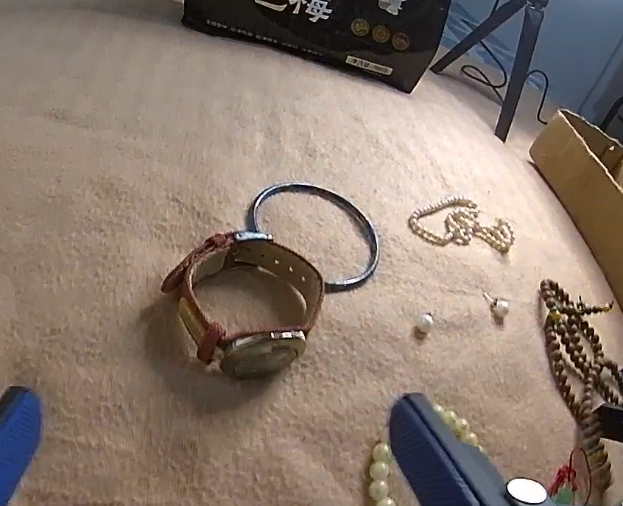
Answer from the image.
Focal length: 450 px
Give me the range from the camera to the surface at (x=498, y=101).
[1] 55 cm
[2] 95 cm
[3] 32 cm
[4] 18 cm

[1] 55 cm

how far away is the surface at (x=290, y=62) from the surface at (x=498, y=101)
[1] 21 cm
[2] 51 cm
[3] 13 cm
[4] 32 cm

[4] 32 cm

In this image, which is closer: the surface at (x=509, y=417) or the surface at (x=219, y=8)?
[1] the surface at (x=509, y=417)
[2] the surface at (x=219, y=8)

[1] the surface at (x=509, y=417)

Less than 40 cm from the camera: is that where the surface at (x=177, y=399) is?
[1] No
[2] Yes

[2] Yes

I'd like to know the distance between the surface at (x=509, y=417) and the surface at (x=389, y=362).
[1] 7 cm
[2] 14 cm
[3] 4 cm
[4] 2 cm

[1] 7 cm

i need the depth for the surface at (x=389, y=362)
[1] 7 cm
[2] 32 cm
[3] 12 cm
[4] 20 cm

[4] 20 cm

